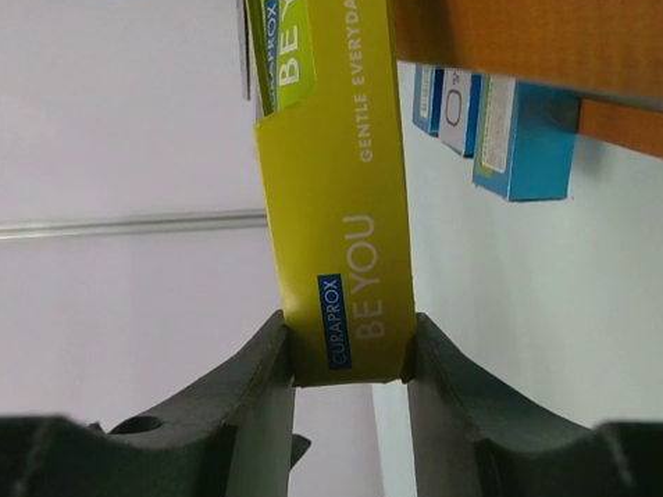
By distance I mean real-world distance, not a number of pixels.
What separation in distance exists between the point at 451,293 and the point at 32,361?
81.3 cm

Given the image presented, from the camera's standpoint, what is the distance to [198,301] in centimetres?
107.0

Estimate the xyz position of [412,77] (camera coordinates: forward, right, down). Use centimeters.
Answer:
(63.4, 9.5, -20.1)

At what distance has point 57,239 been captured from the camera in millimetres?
1060

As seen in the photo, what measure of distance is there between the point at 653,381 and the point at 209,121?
624 millimetres

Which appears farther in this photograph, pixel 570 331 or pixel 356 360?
pixel 570 331

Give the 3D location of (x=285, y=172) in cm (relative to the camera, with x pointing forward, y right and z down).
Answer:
(11.9, -1.0, -1.6)

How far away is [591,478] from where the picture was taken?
3.1 cm

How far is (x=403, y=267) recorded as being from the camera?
11.9 centimetres

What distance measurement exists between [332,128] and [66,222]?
106.0cm

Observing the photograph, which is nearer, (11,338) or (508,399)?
(508,399)

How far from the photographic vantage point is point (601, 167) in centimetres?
30.9

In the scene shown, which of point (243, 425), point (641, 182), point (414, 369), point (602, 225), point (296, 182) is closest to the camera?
point (243, 425)

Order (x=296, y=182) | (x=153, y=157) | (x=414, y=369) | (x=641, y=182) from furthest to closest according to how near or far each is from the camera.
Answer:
(x=153, y=157), (x=641, y=182), (x=296, y=182), (x=414, y=369)

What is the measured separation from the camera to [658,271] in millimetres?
268

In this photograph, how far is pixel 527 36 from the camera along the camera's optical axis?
0.088 m

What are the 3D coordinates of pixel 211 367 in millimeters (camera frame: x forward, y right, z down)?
(1039, -226, 225)

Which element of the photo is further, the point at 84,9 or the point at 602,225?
the point at 84,9

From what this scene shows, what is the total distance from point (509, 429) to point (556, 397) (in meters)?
0.344

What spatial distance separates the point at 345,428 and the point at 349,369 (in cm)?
95.4

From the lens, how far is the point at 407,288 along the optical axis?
4.73 inches

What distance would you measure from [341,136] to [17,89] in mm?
653

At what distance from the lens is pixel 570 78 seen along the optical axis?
7.9cm
